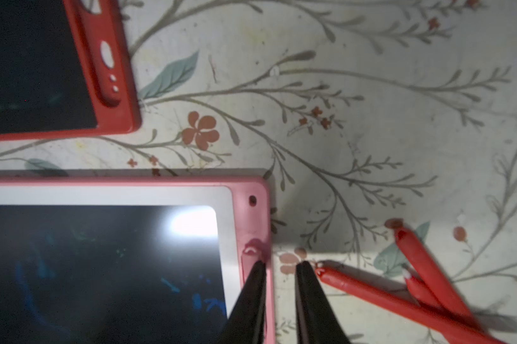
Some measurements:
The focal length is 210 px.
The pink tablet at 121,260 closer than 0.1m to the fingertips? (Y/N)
Y

